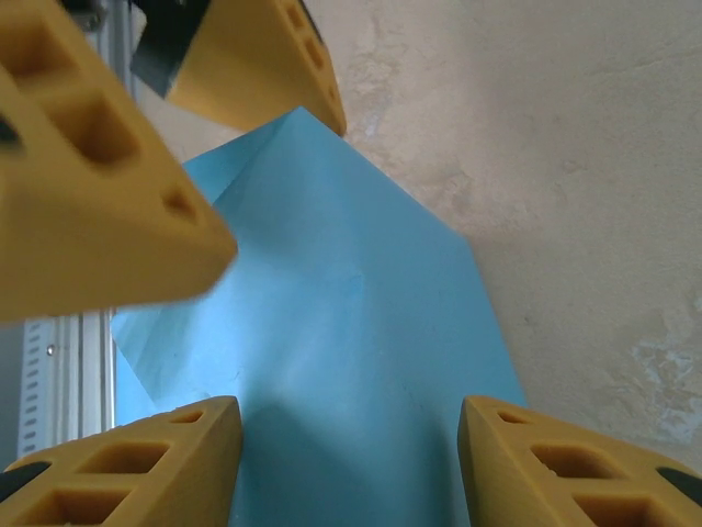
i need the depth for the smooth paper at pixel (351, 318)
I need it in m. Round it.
Approximately 0.10 m.

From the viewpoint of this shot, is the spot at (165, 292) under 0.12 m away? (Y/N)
Y.

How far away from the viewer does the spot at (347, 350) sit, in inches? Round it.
Somewhere near 4 in.

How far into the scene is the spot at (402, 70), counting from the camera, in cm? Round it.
28 cm from the camera.

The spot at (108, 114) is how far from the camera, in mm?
That's 62 mm.

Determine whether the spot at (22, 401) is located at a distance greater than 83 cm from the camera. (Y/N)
N.

